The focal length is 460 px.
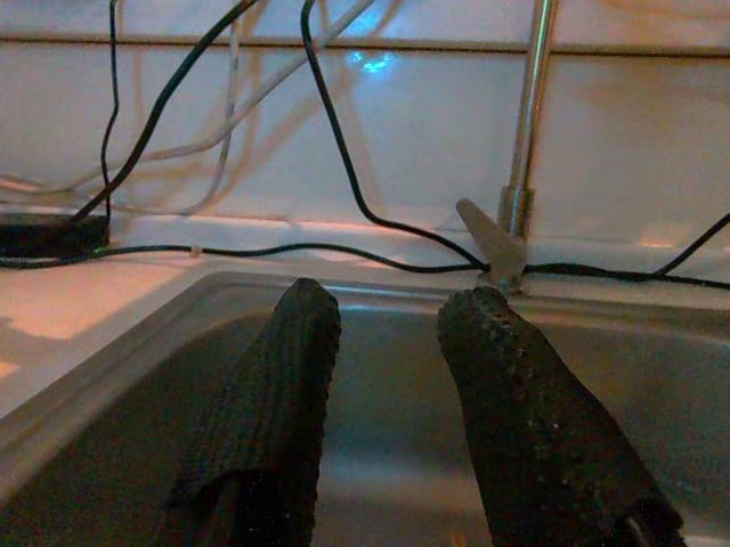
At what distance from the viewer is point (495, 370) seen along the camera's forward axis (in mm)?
75

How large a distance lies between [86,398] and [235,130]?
0.280m

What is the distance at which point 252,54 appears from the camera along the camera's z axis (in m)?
0.411

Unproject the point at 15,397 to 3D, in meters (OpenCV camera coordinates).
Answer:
(-0.180, 0.067, 0.236)

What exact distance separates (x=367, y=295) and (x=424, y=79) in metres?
0.198

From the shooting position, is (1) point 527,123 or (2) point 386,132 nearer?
(1) point 527,123

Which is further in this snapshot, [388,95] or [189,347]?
[388,95]

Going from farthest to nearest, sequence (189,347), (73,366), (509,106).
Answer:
(509,106) > (189,347) > (73,366)

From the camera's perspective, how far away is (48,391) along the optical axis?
9.34 inches

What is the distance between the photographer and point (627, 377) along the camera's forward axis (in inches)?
14.00

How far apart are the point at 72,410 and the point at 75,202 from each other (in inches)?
12.55

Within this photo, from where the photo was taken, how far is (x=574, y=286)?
41.0 cm

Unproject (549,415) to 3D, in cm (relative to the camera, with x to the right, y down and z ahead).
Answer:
(2.6, 2.0, 6.3)

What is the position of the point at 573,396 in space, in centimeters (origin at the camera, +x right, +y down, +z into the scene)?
(3.0, 1.8, 6.5)

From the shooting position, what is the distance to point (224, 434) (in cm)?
6.1

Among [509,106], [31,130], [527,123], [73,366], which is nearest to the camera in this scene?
[73,366]

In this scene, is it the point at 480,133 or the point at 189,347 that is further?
the point at 480,133

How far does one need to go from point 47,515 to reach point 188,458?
0.194m

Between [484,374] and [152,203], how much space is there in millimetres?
471

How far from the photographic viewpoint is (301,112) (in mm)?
421

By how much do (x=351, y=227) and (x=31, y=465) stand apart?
0.314 metres

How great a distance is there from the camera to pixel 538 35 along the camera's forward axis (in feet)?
1.093

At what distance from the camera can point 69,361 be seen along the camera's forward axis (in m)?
0.269
